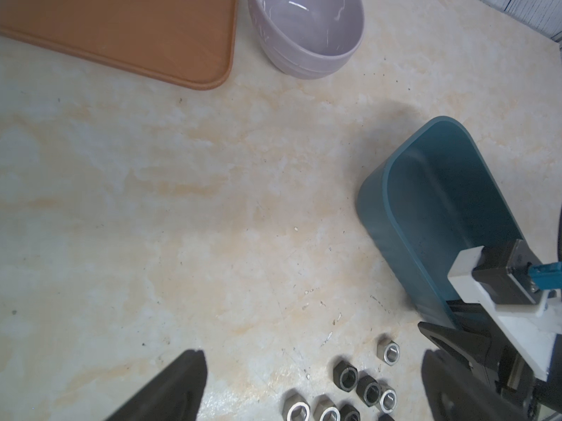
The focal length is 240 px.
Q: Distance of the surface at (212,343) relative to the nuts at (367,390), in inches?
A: I get 7.0 inches.
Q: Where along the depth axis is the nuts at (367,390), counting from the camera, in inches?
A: Looks like 9.6 inches.
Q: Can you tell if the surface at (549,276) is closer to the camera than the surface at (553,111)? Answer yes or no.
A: Yes
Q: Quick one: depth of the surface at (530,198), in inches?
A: Looks like 15.4 inches.
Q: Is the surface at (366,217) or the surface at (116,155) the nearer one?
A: The nearer one is the surface at (116,155).
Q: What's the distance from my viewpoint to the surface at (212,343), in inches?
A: It's about 8.4 inches away.
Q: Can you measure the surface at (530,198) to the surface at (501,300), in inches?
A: I'd say 15.7 inches.
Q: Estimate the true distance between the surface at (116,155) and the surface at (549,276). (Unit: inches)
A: Approximately 13.1 inches.
